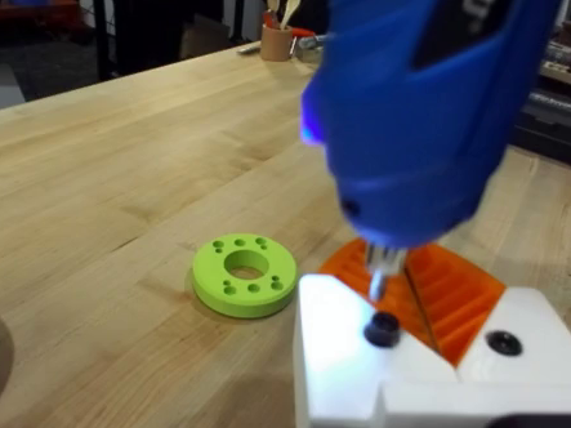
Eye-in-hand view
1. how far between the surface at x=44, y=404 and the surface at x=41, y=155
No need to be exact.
0.30 metres
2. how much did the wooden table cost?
Can't tell the table's price from a photo.
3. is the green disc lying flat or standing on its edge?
It's lying flat.
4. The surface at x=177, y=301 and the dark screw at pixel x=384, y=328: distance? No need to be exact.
0.29 metres
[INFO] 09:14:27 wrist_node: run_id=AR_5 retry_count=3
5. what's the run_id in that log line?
The run_id is AR_5.
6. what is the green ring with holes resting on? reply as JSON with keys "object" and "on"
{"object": "green ring", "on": "wooden table"}
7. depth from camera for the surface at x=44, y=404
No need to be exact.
0.29 metres
